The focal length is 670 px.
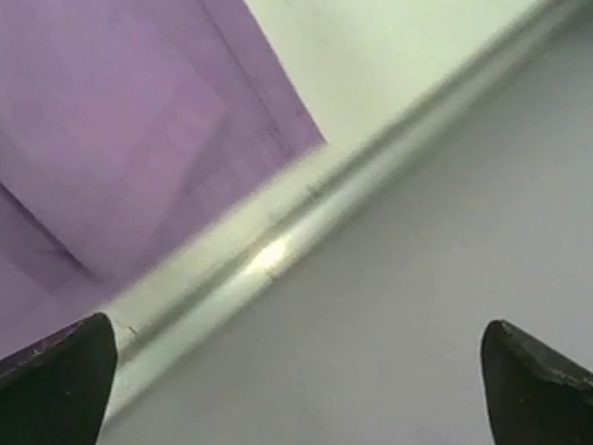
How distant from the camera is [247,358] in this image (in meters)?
0.326

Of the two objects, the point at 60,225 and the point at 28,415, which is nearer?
the point at 28,415

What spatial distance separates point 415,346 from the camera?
28.0 centimetres

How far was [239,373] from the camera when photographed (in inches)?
12.71

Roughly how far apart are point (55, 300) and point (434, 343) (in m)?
0.159

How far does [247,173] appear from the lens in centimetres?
30.4

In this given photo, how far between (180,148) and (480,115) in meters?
0.159

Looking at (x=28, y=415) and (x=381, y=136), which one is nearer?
(x=28, y=415)

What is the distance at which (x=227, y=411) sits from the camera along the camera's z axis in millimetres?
311

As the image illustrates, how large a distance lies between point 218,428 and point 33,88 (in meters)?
0.166

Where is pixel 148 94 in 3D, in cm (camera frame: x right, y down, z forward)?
(-6.0, -5.2, 28.1)

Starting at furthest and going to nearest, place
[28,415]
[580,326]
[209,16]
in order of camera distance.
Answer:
1. [209,16]
2. [580,326]
3. [28,415]

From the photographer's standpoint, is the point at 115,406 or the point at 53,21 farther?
the point at 115,406

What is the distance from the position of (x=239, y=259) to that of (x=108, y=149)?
0.076m

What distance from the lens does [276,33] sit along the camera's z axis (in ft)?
0.973

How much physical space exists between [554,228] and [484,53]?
10.5 centimetres

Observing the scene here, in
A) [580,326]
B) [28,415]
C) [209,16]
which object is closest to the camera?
[28,415]

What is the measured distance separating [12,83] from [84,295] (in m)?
0.090

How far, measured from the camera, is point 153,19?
0.906 ft

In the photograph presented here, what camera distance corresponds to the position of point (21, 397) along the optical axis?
105mm

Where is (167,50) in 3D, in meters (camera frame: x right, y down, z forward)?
(-0.053, -0.070, 0.280)

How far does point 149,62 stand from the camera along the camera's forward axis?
279 millimetres

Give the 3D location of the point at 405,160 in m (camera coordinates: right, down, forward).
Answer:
(0.055, -0.031, 0.338)
